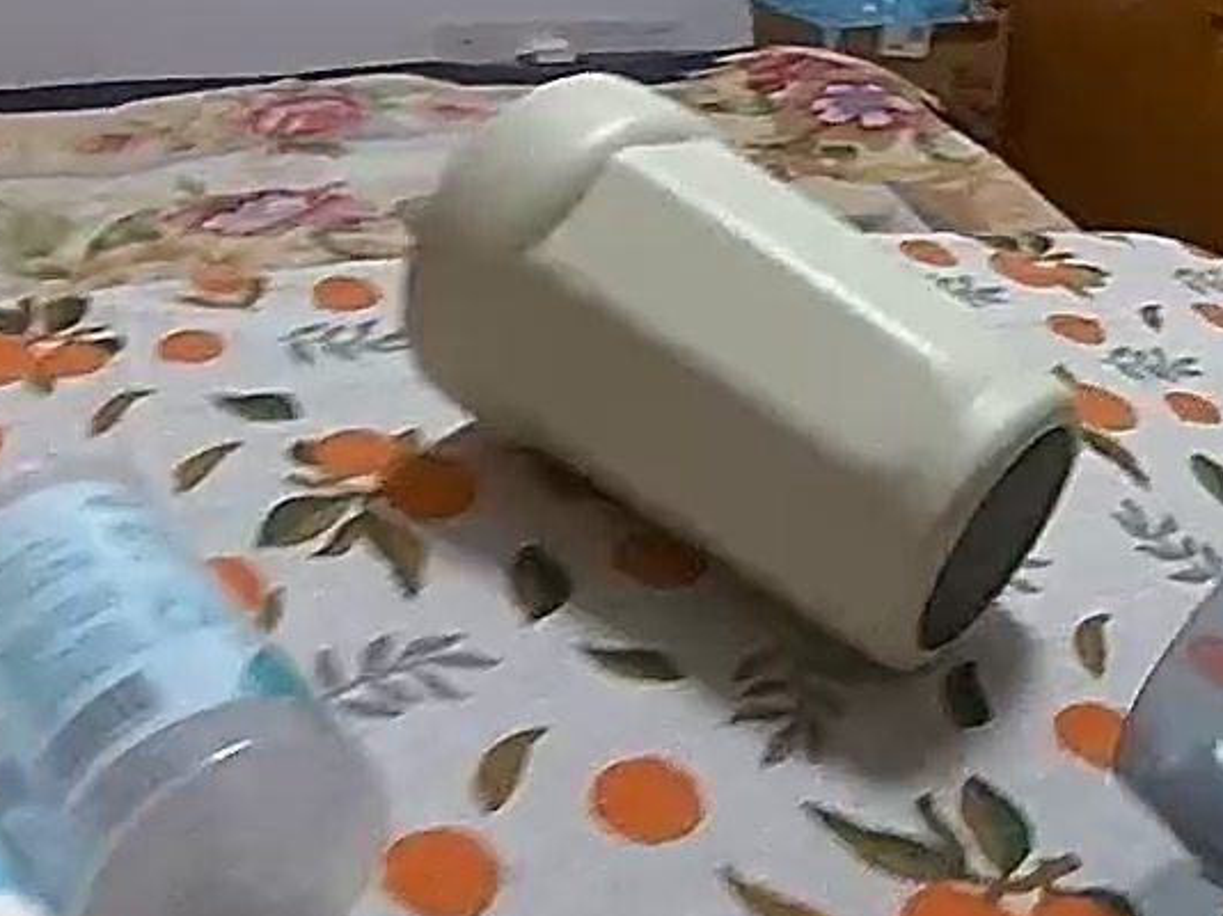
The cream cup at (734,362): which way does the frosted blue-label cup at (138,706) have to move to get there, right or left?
right
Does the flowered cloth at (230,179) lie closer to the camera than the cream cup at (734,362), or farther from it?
farther
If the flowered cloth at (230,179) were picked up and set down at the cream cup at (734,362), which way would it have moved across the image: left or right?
right
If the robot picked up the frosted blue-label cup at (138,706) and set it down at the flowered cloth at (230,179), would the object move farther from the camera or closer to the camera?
farther
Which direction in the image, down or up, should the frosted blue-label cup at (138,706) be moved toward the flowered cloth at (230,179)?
up
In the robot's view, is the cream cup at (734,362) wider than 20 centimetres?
no
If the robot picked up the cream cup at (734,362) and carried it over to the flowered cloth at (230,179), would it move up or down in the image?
up
